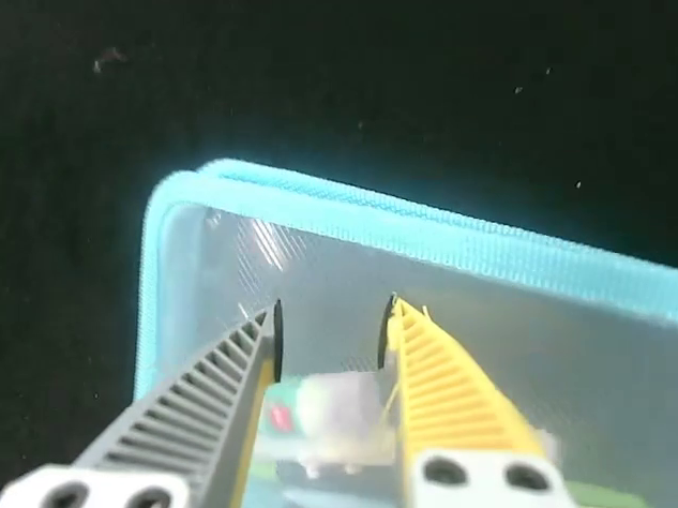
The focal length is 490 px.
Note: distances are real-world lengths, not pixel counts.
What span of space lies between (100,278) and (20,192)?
7.1 centimetres

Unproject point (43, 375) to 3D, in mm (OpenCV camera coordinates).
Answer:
(-142, 58, 233)

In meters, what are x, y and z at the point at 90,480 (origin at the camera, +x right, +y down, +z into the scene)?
(-0.032, 0.030, 0.064)

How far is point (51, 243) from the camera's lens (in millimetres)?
253

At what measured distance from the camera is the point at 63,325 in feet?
0.787

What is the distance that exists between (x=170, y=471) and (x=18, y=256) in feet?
0.760

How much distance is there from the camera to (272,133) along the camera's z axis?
0.805 feet

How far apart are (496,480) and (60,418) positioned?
224 millimetres

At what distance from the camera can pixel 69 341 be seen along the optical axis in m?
0.237

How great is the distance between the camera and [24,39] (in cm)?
28.7

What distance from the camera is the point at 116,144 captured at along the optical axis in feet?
0.883

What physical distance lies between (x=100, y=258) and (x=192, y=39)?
0.420 ft

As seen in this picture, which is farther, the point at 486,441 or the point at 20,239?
the point at 20,239

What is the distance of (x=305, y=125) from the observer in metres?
0.240

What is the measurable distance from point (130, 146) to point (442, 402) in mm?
241

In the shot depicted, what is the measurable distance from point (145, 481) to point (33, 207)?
0.246 metres

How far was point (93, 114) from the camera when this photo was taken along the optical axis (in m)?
0.275

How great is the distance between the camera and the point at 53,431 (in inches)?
8.82

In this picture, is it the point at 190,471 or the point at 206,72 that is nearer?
the point at 190,471

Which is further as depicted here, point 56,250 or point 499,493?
point 56,250

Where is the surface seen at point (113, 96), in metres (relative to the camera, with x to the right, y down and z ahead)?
(-0.129, -0.090, 0.275)
